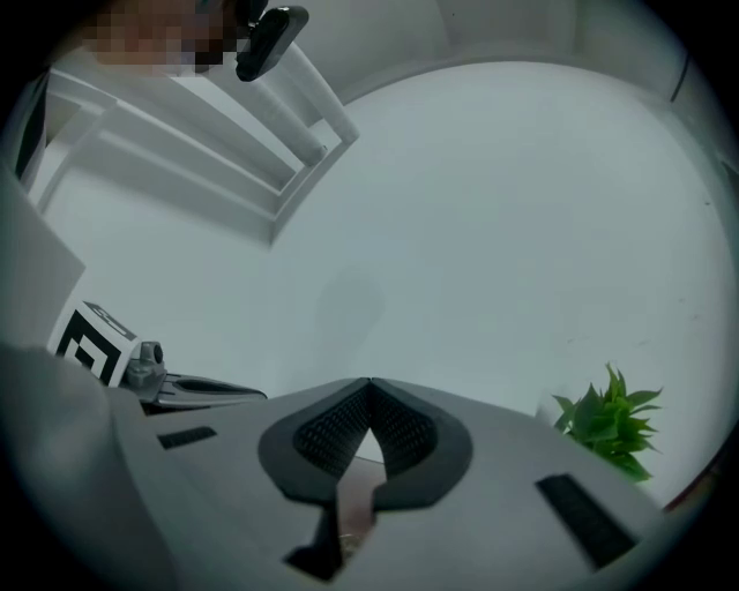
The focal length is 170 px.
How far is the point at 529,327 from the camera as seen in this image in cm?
30.6

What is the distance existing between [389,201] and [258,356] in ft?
2.526

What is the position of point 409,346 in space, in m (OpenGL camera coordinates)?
(0.100, -0.134, -0.421)

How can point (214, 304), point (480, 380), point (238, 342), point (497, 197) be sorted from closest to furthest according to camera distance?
point (480, 380), point (497, 197), point (214, 304), point (238, 342)

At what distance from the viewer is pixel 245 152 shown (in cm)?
61.4

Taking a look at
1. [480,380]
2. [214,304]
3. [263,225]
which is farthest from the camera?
[263,225]

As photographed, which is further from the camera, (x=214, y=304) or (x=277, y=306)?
(x=277, y=306)

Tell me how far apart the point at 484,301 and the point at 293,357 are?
0.621 meters

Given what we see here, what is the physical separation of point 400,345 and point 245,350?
59.4 centimetres

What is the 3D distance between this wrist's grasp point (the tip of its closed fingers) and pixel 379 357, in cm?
36.5

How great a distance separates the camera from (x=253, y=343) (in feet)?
2.045

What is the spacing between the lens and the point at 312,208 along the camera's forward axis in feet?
2.210

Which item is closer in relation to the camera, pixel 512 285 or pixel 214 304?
pixel 512 285

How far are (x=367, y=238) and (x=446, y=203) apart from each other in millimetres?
252

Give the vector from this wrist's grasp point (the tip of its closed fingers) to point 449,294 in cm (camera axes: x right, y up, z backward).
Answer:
(20.0, 4.9, -29.1)

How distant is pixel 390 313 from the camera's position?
0.456 m

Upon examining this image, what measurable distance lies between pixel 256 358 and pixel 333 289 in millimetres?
451

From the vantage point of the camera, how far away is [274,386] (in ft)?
1.998

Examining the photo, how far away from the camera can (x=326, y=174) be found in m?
0.682

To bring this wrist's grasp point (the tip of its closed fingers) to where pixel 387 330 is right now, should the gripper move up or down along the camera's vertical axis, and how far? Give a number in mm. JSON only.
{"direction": "down", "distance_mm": 46}

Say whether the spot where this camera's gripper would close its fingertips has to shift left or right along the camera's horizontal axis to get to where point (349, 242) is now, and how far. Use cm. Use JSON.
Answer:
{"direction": "left", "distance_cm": 5.9}

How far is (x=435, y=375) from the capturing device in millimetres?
380

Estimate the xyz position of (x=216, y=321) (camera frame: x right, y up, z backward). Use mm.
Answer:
(-553, -102, -508)

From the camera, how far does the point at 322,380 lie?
0.515 meters

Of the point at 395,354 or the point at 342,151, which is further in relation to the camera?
the point at 342,151

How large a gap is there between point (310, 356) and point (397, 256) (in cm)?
42.6

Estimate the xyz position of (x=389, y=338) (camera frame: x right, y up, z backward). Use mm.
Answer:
(53, -119, -447)
